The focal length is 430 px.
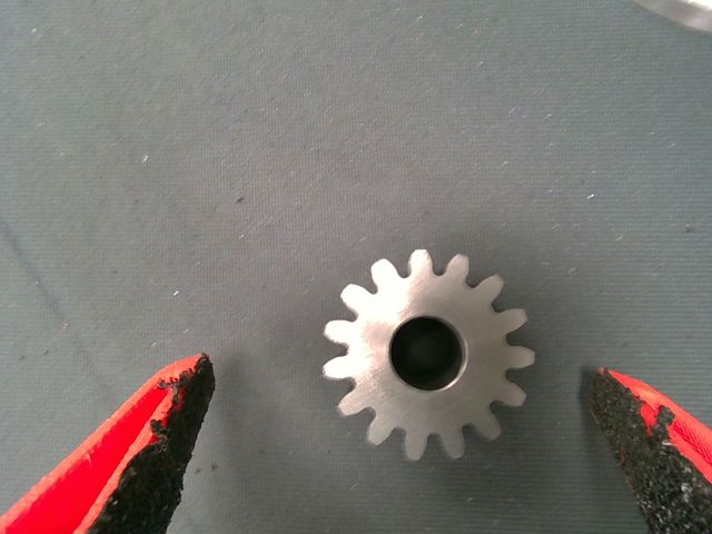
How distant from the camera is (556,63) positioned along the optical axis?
11.3 centimetres

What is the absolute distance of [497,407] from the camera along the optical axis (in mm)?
104

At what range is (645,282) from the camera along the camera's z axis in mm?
107

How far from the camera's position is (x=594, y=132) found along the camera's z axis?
11.1cm

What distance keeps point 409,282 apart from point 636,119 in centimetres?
7.3

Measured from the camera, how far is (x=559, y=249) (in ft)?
0.355

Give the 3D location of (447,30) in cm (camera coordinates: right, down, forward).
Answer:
(2.3, -6.5, 11.6)

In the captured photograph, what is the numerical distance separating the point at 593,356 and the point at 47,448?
5.59 inches

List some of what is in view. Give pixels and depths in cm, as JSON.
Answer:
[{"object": "loose gear", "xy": [426, 354], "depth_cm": 10.4}]

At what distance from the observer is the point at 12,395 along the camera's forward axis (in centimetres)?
11.4

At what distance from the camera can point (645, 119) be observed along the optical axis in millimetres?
110

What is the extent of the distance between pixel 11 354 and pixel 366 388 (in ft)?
0.316

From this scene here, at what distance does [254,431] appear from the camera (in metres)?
0.109

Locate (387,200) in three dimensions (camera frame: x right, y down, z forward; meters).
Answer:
(0.006, -0.018, 0.112)

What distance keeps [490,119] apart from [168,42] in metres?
0.091
